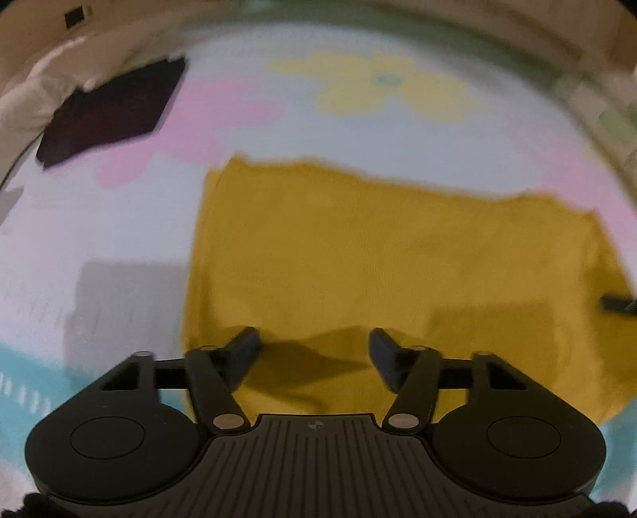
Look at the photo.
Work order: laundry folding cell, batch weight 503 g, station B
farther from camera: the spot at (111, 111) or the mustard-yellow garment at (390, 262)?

spot at (111, 111)

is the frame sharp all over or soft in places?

It's soft in places, with the background and cloth looking a bit blurry.

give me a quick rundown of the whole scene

A mustard-yellow cloth lies spread out on a white sheet printed with pastel flowers, with the black gripper in the foreground. A dark, flat, angular item sits at the upper left, and a small dark object pokes in at the right edge.

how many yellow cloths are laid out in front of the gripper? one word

One

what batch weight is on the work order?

The batch weight listed is 503 g.

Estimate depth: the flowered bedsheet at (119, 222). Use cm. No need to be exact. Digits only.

21

